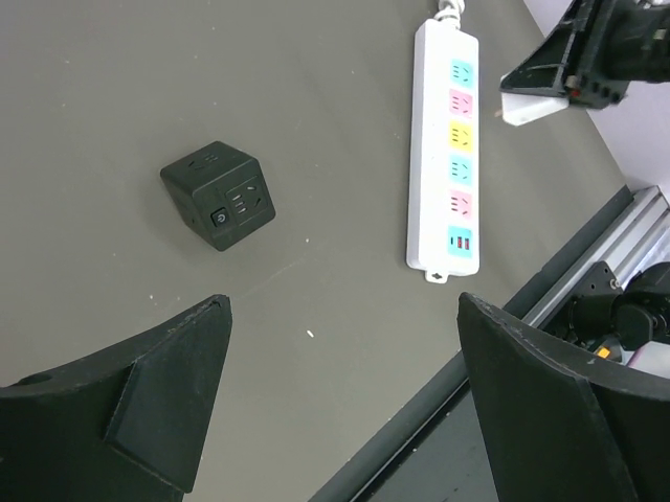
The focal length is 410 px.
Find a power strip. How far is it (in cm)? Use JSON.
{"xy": [443, 229], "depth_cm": 43.4}
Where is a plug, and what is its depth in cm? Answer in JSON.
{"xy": [217, 188], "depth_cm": 29.7}
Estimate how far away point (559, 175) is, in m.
0.570
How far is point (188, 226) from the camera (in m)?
0.351
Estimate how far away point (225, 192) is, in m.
0.303
